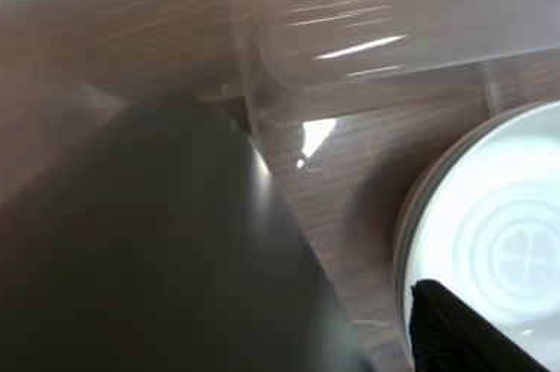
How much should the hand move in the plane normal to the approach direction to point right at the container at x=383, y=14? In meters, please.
right by 0.043; up by 0.024

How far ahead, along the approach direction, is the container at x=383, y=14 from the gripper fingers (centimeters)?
14.3

